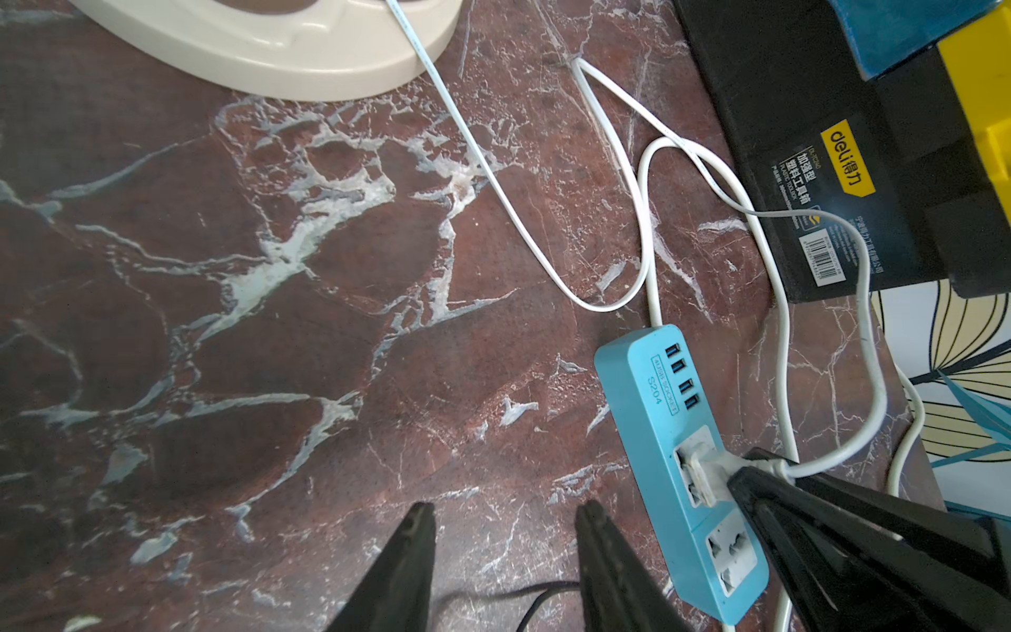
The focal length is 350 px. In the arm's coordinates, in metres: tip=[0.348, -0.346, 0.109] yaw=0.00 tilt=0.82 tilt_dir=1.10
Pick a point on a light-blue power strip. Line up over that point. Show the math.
Light-blue power strip: at (661, 411)
Going straight down, the gripper lands at: (425, 465)
Gap right in the image ≈ 0.128 m
Gap up in the image ≈ 0.024 m
Image right, in the arm's axes = (cos(yaw), sin(yaw)) = (cos(0.00), sin(0.00)) = (1.000, 0.000)
Image up, in the arm's axes = (-sin(yaw), cos(yaw)) = (0.000, 1.000)
Move = gap right × image right + gap up × image up = 0.128 × (1.000, 0.000) + 0.024 × (0.000, 1.000) = (0.128, 0.024) m
Goal = tip + move = (0.348, -0.346) + (0.128, 0.024) = (0.476, -0.322) m
Distance to move = √(0.128² + 0.024²) = 0.130 m
Lined up to begin with (within 0.02 m)? 0.130 ≥ 0.02, so no
